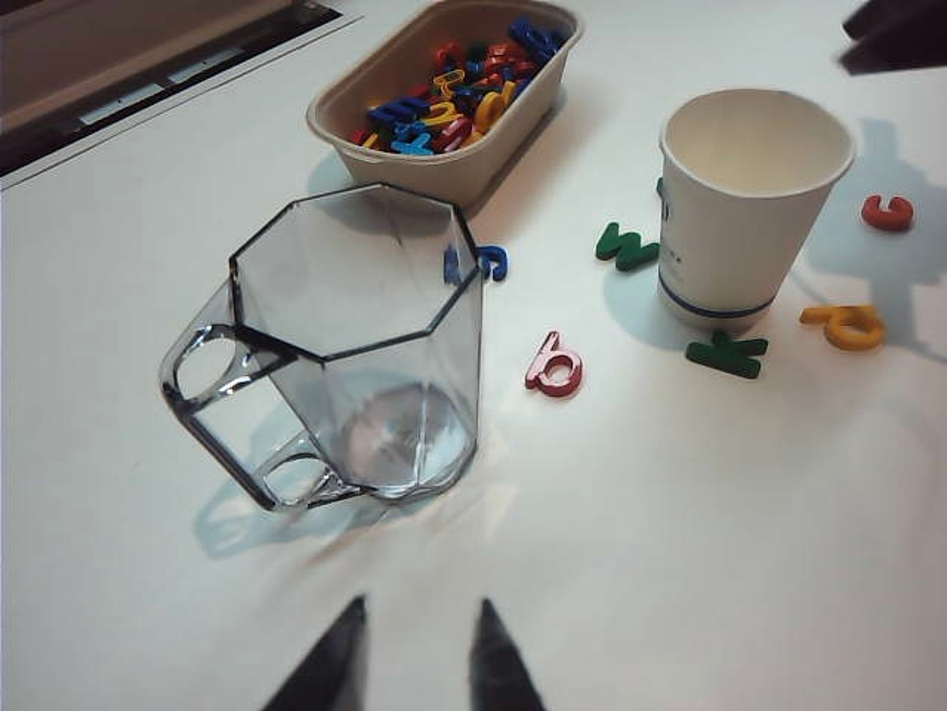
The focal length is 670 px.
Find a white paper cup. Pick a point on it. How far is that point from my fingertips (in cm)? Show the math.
Where the fingertips would meet: pixel (420, 627), depth ≈ 9.5 cm
White paper cup: pixel (755, 156), depth ≈ 29.9 cm
Ahead = object depth - fingertip depth = 29.9 - 9.5 = 20.4 cm
Right of the fingertips ≈ 12.9 cm
Down from the fingertips ≈ -12.7 cm
Straight-line distance = √(ahead² + right² + down²) = √(20.4² + 12.9² + (-12.7)²) = 27.3 cm
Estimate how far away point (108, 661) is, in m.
0.239
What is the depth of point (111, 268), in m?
0.374
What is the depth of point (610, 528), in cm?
25.7
